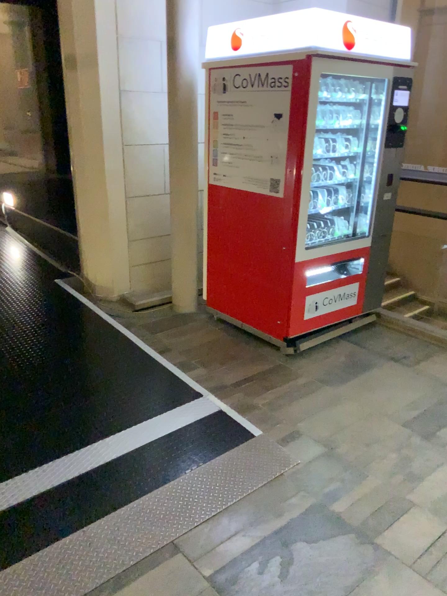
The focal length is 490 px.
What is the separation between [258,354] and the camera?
3.35m

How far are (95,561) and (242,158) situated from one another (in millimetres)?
2429

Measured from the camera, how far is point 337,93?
13.7 feet

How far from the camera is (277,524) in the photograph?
195 cm

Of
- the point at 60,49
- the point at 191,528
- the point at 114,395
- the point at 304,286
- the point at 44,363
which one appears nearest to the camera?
the point at 191,528

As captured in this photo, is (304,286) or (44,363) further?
(304,286)

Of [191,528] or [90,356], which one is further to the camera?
[90,356]

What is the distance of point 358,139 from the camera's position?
4.26 m

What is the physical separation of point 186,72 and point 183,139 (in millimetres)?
460

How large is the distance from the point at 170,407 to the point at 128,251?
187 cm

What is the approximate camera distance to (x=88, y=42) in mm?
3520

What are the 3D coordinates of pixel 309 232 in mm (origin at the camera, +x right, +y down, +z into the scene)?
(580, -391, 3291)

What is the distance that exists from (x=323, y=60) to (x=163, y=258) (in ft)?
7.26

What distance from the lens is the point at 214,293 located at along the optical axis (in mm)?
3756

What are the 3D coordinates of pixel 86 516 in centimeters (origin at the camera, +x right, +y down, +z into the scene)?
(-54, 89, 194)

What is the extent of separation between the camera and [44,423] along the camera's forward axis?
8.07 ft

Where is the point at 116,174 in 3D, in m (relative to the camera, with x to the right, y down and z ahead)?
(-0.84, -0.92, 3.91)

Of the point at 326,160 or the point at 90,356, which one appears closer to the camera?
the point at 90,356

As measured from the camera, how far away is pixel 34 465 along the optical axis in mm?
2180

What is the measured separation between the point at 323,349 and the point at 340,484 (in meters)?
1.33

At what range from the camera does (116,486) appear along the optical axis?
2.10 metres

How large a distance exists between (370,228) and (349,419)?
1.46 m

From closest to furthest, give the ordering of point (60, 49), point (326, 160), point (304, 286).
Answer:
point (304, 286), point (60, 49), point (326, 160)
